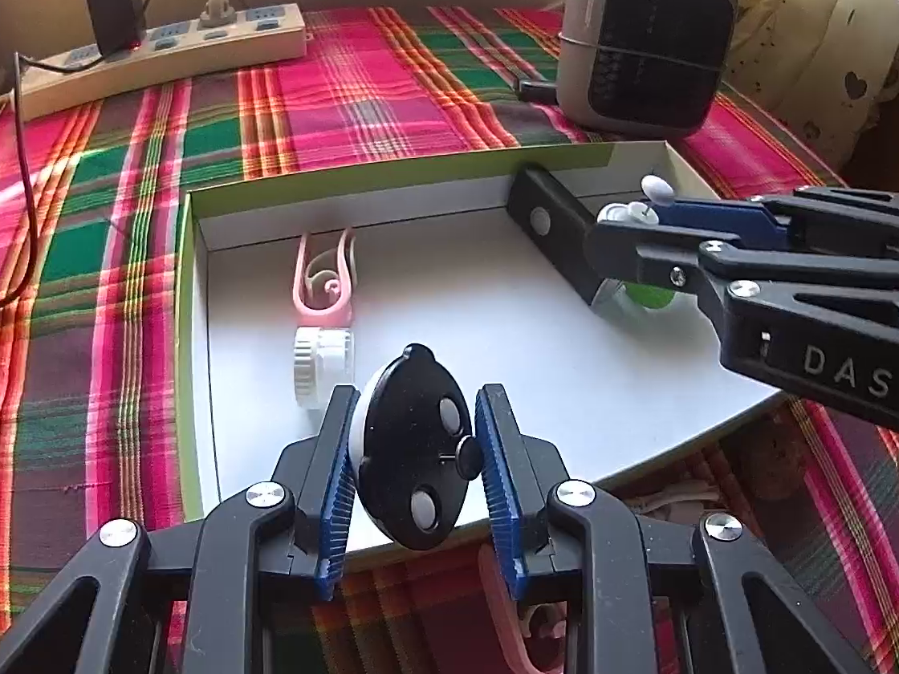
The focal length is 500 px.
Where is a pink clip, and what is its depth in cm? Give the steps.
Position in the image: (325, 283)
Edges: (294, 277), (353, 278)
Span in the image = √((353 − 294)² + (278 − 277)²) = 59 px
True span ≈ 2.2 cm
Depth = focal length × true span / span in the image = 500 × 2.2 / 59 = 18.6 cm
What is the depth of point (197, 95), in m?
0.310
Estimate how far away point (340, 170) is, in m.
0.198
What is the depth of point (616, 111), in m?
0.283
